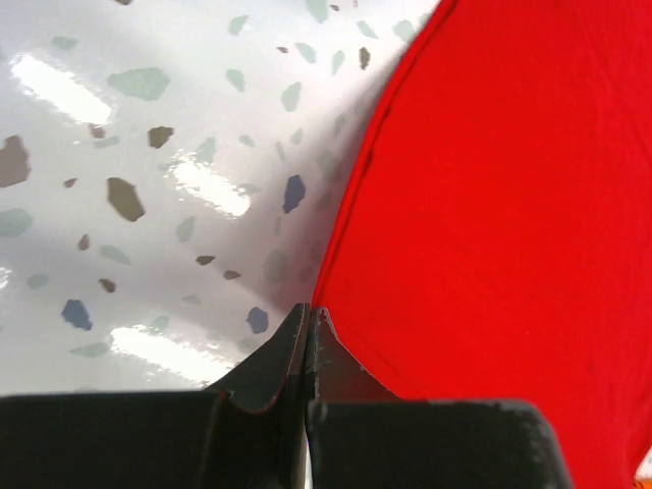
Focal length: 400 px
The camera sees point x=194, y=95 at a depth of 188 millimeters.
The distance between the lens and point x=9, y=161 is 156 millimeters.
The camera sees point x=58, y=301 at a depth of 171 millimeters.
